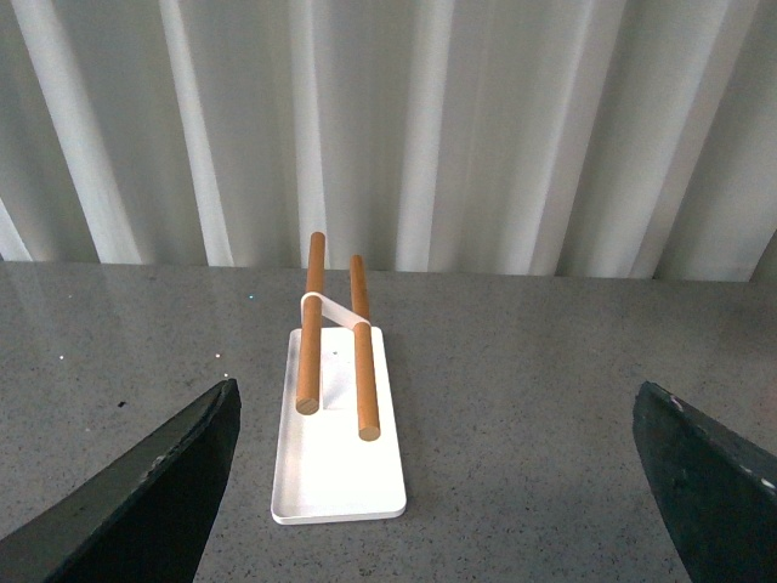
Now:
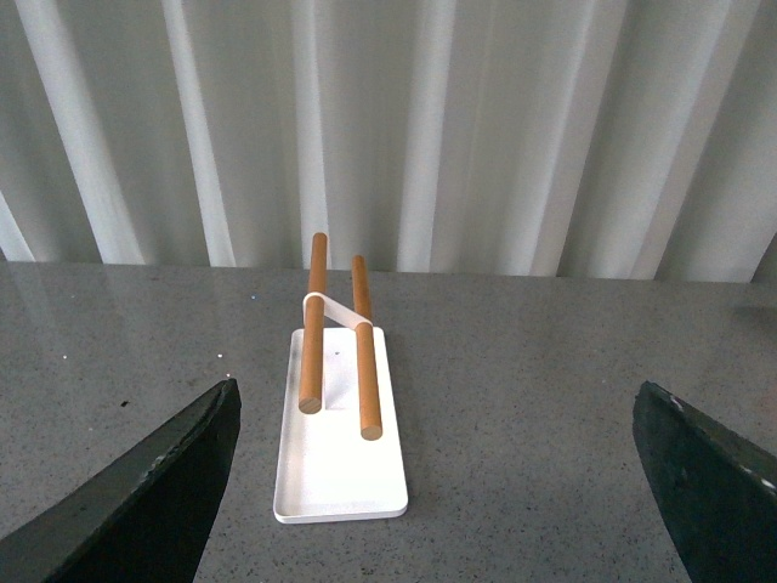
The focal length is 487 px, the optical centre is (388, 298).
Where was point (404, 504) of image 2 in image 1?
[403, 505]
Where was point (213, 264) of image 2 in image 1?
[211, 263]
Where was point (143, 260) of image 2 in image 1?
[141, 260]
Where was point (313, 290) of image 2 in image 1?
[311, 290]
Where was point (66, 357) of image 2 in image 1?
[62, 358]
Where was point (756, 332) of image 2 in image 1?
[755, 331]
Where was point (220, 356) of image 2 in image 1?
[218, 356]
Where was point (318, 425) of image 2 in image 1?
[316, 426]
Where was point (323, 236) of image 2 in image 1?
[321, 235]
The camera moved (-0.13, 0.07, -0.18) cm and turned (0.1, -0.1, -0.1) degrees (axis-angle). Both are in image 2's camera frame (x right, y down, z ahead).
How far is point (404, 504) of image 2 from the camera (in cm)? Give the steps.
Same point in image 1: (403, 505)
Lens distortion: small
Corrected for the turn = (403, 505) rotated by (-0.1, 0.1, 0.1) degrees = (403, 506)
Parallax in y = 506 - 504 = 2 px, too small to triangulate
Depth ≈ 39.1 cm
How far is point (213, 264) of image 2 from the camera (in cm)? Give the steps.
Same point in image 1: (211, 263)
Lens distortion: small
Corrected for the turn = (211, 263) rotated by (-0.1, 0.1, 0.1) degrees = (212, 264)
Parallax in x = 212 - 213 = -1 px, too small to triangulate
Depth ≈ 73.6 cm
